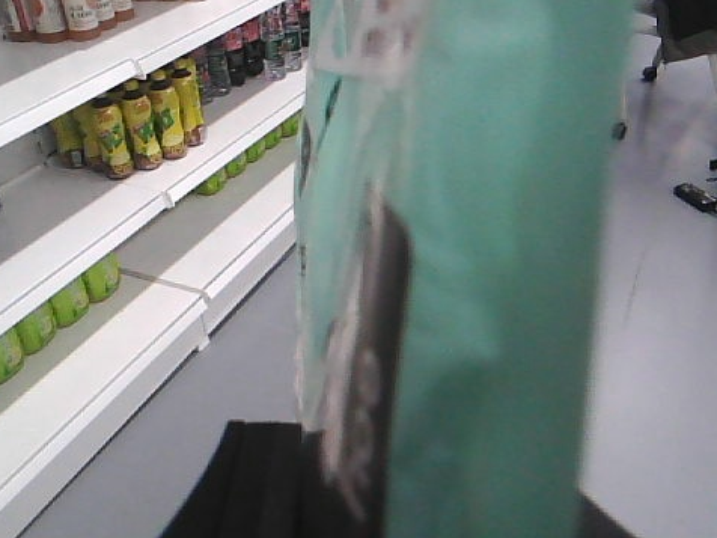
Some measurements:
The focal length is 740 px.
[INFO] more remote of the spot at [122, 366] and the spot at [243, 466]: The spot at [122, 366].
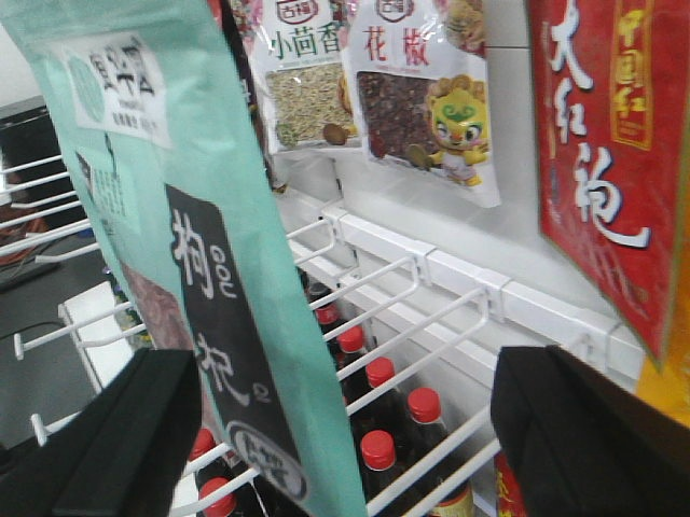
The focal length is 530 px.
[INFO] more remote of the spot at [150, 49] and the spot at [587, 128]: The spot at [587, 128].
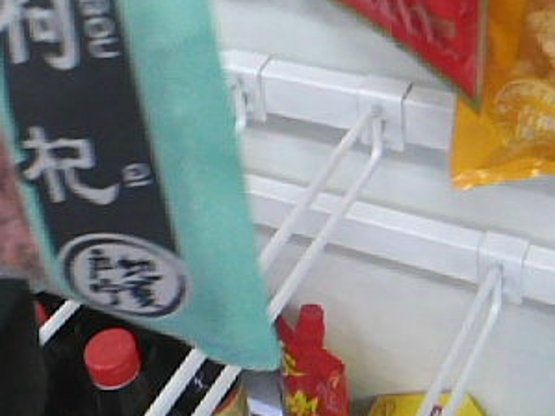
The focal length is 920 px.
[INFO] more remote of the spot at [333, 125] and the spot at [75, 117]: The spot at [333, 125].
